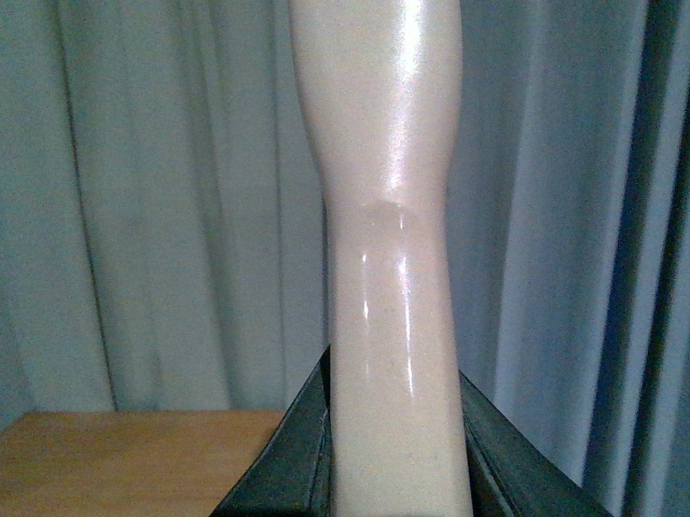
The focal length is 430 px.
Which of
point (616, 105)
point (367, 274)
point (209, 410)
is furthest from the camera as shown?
point (209, 410)

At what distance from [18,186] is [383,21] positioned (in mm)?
661

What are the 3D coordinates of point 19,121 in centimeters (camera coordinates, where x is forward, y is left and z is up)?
(54.9, 42.0, 18.4)

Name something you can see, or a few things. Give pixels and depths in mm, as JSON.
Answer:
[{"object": "pale handle", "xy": [377, 162], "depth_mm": 84}]

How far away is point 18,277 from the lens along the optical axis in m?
0.609

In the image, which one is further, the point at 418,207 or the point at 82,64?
the point at 82,64

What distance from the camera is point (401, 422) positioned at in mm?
70

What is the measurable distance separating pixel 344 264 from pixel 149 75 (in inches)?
22.81

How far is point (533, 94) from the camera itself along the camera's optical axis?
55.0cm

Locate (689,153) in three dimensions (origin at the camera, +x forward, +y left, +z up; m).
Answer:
(0.526, -0.426, 0.136)

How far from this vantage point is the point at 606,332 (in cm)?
61.2

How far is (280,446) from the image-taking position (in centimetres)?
6.7

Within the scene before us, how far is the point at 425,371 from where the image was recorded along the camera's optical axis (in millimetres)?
74

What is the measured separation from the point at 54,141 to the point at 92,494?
1.464ft

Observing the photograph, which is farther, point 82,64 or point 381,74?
point 82,64

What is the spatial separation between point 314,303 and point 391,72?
1.798 feet

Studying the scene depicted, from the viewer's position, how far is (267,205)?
1.974 ft

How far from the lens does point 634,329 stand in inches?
22.89
